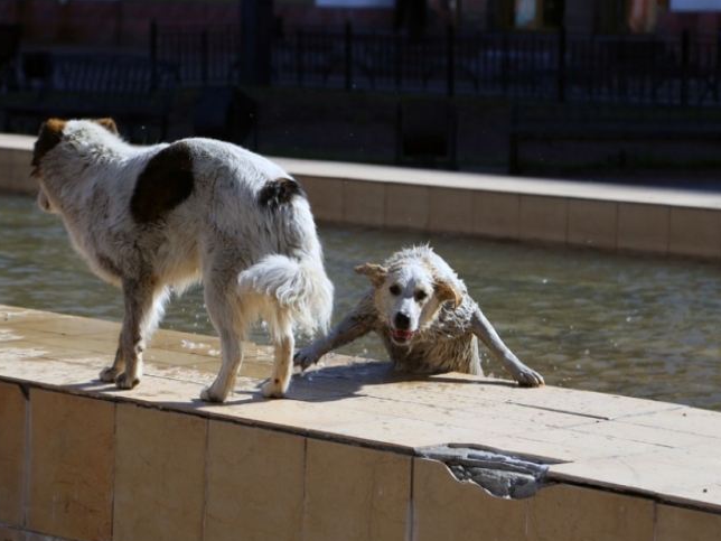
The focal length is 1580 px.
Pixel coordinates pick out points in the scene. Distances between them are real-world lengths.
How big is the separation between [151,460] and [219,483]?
26 centimetres

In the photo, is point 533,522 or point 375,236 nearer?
point 533,522

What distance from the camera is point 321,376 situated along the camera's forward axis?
5685 millimetres

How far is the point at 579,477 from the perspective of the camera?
4048 millimetres

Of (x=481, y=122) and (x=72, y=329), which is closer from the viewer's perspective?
(x=72, y=329)

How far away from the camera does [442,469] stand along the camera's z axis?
4.26 meters

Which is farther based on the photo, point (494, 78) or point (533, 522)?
point (494, 78)

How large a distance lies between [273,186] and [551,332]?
11.7 feet

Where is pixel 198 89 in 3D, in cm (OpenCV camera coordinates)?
(-233, -261, 2273)

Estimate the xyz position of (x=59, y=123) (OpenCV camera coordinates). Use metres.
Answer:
(-1.06, -0.52, 5.59)

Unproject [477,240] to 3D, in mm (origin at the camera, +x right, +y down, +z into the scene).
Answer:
(812, -210, 10976)

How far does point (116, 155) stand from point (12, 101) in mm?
17235

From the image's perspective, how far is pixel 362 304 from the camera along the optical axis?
5.86m

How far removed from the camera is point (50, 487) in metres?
4.98

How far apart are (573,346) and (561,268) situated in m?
2.18

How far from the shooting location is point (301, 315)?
15.8ft

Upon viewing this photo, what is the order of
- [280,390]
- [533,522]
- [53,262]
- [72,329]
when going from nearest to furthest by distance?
[533,522], [280,390], [72,329], [53,262]

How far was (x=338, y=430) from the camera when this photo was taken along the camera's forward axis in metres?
4.54

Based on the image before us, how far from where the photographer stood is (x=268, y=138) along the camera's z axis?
1902 centimetres

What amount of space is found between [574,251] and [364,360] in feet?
15.0

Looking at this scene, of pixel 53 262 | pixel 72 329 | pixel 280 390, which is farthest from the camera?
pixel 53 262

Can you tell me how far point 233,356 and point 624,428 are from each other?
1.24m

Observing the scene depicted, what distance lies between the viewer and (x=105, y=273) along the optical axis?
5.34 metres
